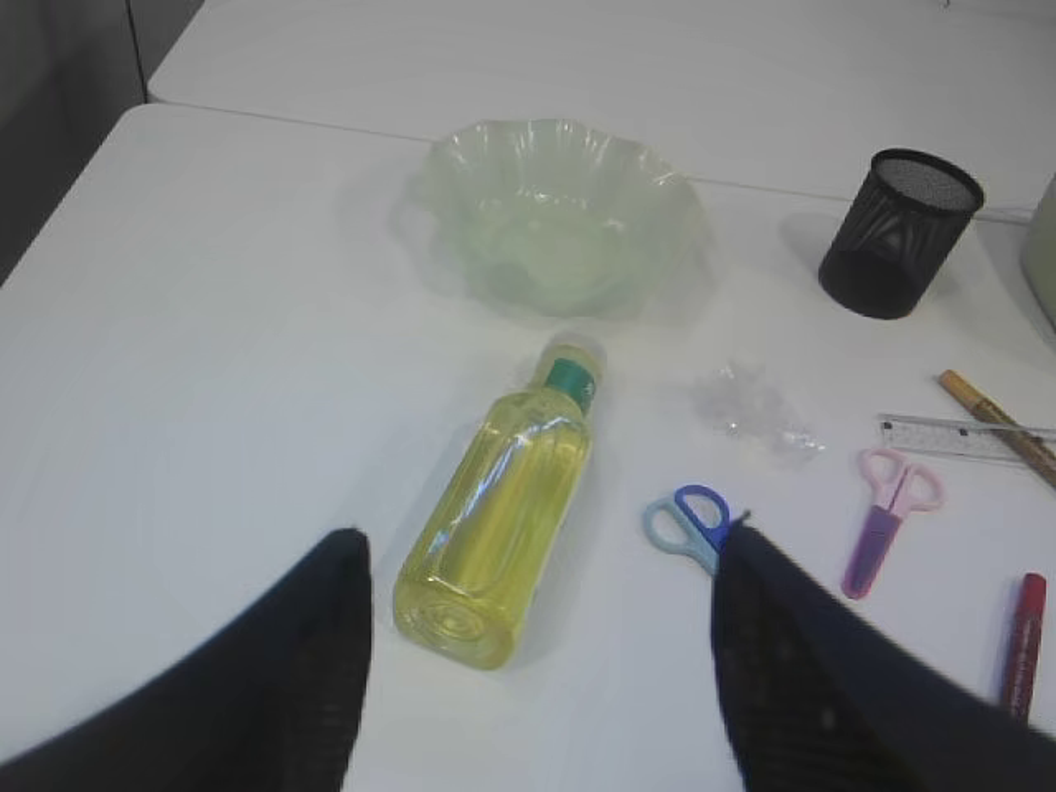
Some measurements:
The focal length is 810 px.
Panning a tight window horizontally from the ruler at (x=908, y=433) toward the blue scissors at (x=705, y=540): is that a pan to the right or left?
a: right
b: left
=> b: left
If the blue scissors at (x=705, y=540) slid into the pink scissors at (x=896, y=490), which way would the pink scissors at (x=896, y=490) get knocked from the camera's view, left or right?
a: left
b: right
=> b: right
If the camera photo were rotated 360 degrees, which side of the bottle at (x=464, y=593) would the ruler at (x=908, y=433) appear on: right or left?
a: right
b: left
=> a: right
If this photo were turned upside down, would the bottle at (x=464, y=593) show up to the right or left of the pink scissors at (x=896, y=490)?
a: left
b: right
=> b: right
